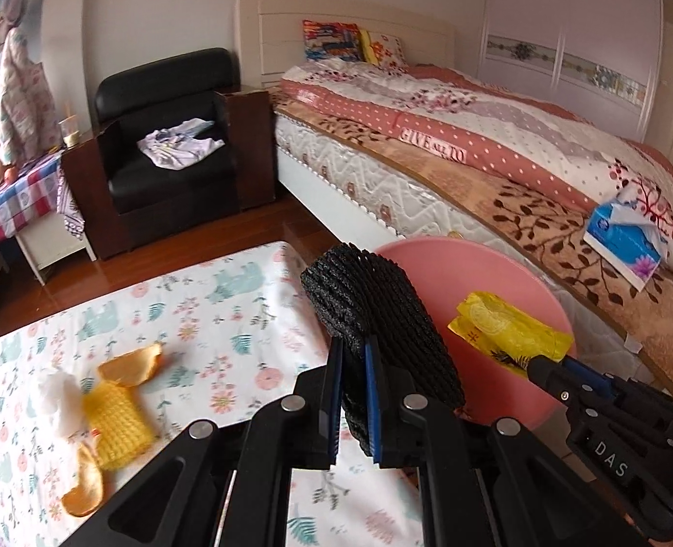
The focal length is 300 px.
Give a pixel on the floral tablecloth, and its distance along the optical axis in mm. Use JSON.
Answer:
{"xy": [221, 320], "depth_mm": 273}

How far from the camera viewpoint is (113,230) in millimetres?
1007

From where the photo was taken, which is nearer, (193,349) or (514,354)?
(514,354)

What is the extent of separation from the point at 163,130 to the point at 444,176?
1231 mm

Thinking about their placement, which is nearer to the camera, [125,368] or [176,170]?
[125,368]

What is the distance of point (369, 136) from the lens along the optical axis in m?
0.70

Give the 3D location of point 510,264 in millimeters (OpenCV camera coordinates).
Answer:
(190, -10, 288)

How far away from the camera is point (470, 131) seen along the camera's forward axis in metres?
0.51

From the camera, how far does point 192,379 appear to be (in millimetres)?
226

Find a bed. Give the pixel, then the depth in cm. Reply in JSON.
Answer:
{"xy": [527, 160], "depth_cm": 43.0}

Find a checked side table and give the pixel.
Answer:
[12, 204]

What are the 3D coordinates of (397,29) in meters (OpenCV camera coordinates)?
(0.399, -1.734, 1.575)

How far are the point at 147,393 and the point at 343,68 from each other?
151.7 cm

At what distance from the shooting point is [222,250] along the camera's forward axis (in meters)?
1.13

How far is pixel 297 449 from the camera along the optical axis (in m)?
0.07

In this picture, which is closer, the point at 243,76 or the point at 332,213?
the point at 332,213

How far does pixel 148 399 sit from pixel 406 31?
2439 mm

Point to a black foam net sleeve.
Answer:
(381, 325)

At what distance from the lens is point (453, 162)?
54.6cm

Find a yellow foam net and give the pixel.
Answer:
(114, 422)

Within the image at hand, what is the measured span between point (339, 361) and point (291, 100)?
123.1 cm

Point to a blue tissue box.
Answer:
(624, 240)

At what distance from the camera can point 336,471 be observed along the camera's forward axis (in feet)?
0.57
